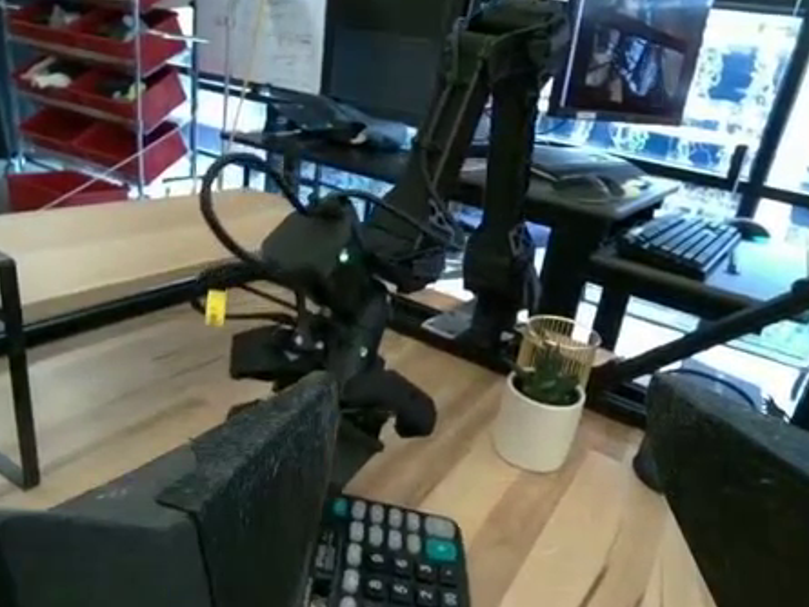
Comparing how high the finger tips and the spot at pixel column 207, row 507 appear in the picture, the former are higher.
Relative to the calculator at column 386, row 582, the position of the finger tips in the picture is higher.
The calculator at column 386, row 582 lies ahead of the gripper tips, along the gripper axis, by 212 millimetres.
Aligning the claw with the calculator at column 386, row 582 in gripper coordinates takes 44 millimetres to the left and 255 millimetres down.
